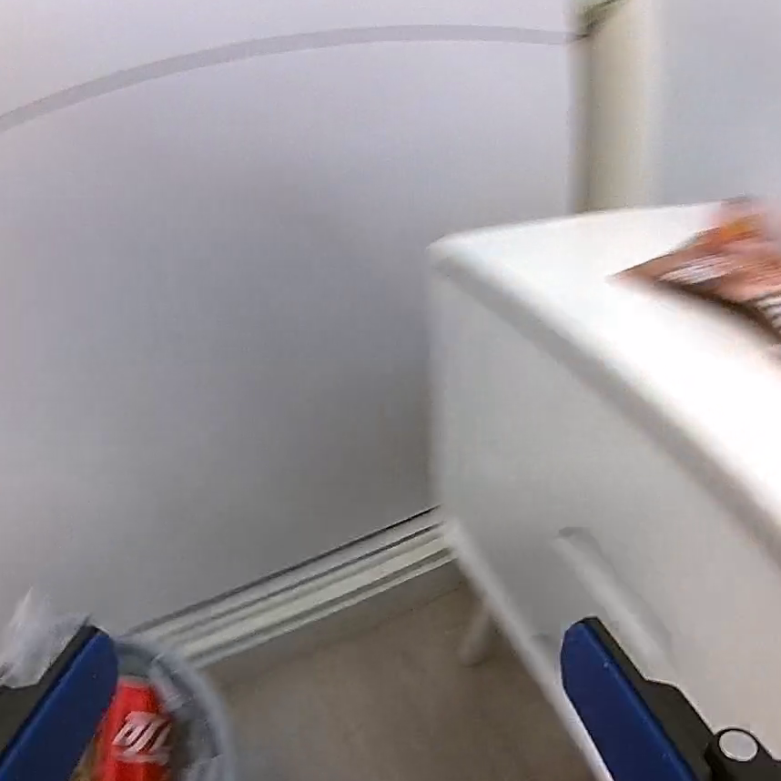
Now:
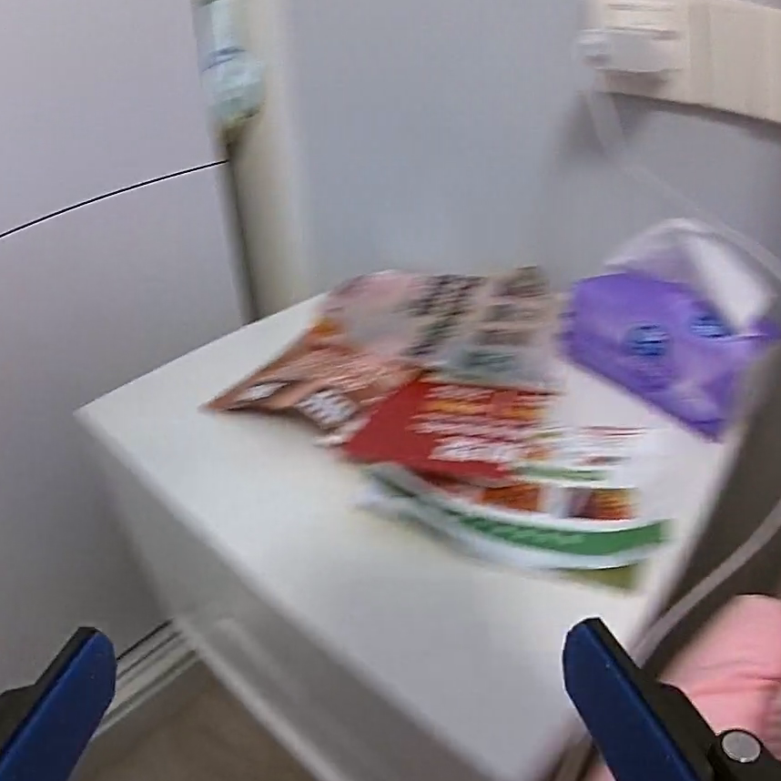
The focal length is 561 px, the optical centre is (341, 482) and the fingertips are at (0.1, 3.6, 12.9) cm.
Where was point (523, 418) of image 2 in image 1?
out of view
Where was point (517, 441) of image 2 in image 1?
out of view
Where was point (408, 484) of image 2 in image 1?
out of view
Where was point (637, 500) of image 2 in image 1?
out of view
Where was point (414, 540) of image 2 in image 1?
out of view
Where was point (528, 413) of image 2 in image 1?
out of view
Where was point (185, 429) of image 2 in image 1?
[604, 289]
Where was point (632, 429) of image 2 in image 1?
out of view
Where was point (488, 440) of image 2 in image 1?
out of view
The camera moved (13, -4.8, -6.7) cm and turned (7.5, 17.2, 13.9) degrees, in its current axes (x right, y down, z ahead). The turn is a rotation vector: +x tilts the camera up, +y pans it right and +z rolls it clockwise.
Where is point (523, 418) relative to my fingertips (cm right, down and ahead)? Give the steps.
In image 1: out of view, so can't triangulate
Depth by eye ≈ 29.8 cm
Right of the camera ≈ 10.1 cm
Down from the camera ≈ -3.6 cm
Offset = (right, down, depth) - fingertips = (10.1, -3.6, 29.8) - (0.1, 3.6, 12.9) = (10.0, -7.2, 16.9) cm
Between the fingers? no
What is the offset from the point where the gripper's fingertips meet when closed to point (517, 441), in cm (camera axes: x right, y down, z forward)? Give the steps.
In image 1: out of view, so can't triangulate
Depth by eye ≈ 28.1 cm
Right of the camera ≈ 9.2 cm
Down from the camera ≈ -2.2 cm
Offset = (right, down, depth) - fingertips = (9.2, -2.2, 28.1) - (0.1, 3.6, 12.9) = (9.1, -5.8, 15.2) cm
Between the fingers? no
